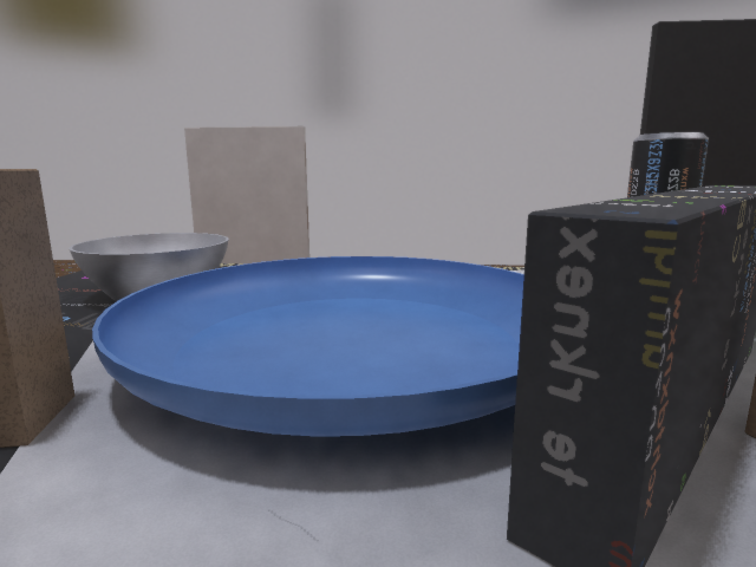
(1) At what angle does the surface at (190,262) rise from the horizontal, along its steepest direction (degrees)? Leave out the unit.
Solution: 68
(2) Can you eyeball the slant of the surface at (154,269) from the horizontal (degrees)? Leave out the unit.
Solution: 66
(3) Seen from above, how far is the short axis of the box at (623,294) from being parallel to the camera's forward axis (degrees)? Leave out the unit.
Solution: 47
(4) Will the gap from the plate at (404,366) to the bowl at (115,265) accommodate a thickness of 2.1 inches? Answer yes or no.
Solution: No.
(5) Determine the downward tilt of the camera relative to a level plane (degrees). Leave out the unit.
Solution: 13
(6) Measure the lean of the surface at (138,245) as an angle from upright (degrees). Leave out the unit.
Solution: 20
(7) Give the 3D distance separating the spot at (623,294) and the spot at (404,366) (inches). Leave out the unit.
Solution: 6.1
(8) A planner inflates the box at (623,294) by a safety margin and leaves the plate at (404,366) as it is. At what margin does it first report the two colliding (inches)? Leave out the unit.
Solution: 0.5
